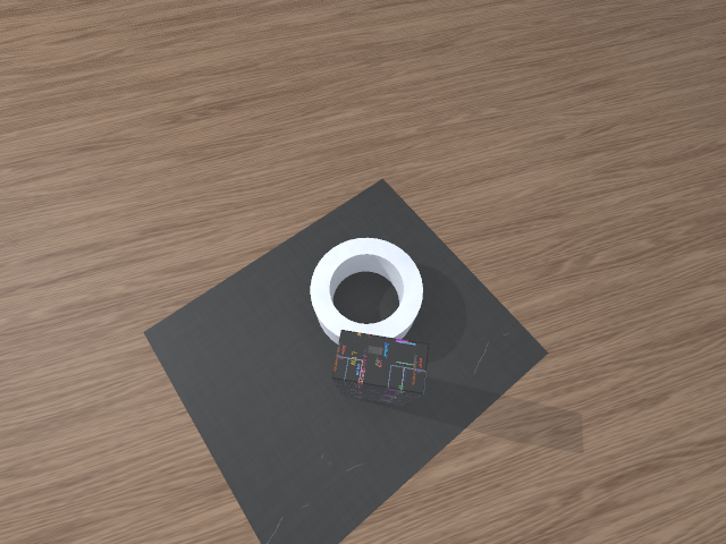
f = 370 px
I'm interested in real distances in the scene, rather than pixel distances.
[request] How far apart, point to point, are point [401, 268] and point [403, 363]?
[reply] 15cm
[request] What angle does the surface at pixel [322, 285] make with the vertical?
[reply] 90 degrees
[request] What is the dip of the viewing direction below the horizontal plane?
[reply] 67 degrees
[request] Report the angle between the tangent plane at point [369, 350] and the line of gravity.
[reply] 90 degrees
